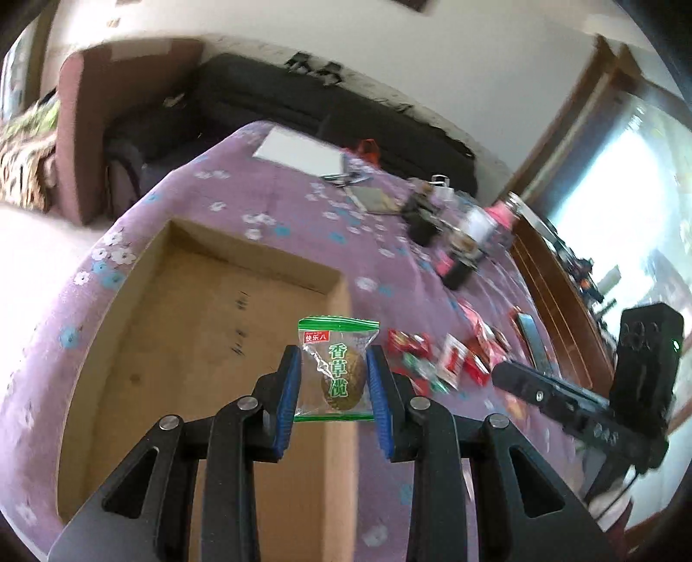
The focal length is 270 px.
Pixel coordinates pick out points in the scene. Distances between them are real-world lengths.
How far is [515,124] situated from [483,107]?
301mm

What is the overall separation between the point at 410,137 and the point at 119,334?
160.6 centimetres

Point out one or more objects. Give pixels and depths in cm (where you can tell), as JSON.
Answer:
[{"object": "cardboard box", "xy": [207, 354], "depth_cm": 20.6}, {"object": "table", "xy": [302, 207], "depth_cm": 41.2}, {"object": "clear green-edged snack packet", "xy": [335, 371]}]

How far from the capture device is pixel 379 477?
196mm

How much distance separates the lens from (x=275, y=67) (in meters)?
1.111

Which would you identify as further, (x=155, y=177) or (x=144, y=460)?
(x=155, y=177)

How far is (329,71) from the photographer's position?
114.8 centimetres

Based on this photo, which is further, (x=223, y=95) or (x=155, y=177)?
(x=223, y=95)

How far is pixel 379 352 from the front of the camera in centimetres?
11.2

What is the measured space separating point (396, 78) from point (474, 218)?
4.336ft

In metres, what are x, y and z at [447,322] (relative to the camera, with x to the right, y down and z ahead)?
(0.177, 0.060, 0.382)

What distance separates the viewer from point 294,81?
1.142 m

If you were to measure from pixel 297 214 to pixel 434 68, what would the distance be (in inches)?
63.03

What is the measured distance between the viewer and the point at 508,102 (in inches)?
47.80

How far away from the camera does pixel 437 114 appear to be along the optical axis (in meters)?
1.373

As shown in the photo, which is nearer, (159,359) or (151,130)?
(159,359)

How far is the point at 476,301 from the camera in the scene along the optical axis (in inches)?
18.07

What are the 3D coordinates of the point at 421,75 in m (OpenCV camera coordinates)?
(0.544, -1.286, 1.205)
